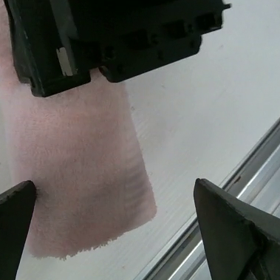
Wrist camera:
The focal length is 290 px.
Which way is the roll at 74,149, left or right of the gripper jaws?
left
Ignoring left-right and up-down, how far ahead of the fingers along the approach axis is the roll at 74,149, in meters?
0.019 m
